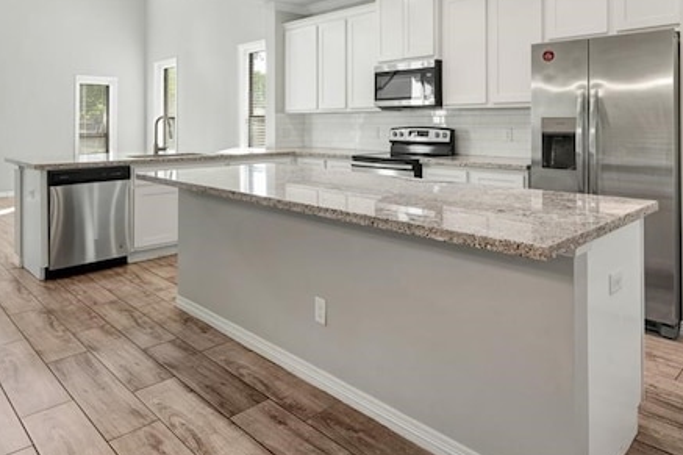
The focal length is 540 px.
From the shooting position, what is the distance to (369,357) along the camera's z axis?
2248 millimetres

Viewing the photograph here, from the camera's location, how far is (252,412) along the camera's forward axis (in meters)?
2.32

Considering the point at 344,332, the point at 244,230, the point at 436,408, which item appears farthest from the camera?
the point at 244,230

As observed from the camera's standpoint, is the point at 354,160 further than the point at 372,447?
Yes

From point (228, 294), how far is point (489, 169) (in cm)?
216

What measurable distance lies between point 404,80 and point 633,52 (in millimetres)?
2288

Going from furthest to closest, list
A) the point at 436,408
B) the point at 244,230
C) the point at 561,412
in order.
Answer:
the point at 244,230
the point at 436,408
the point at 561,412

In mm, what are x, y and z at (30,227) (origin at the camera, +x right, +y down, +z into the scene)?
(-2536, -8, 4548)

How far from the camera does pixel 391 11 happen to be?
495cm

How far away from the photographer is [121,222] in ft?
15.5

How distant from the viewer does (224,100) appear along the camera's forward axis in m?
8.00

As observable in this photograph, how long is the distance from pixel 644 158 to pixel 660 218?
1.14 ft

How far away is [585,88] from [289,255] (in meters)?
2.05

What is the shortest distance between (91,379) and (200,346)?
554 millimetres

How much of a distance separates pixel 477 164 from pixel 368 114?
2.21 m

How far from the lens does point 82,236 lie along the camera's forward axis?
4494 millimetres

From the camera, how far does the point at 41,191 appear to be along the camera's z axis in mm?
4289

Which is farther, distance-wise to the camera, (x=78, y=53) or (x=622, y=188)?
(x=78, y=53)

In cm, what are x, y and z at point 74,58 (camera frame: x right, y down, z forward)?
(-466, -296, 951)

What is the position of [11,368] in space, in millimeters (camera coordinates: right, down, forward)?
(-1622, 688, 2789)

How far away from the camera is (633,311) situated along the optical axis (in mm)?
1914

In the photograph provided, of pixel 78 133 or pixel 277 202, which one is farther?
pixel 78 133

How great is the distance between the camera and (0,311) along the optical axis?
3.64 m
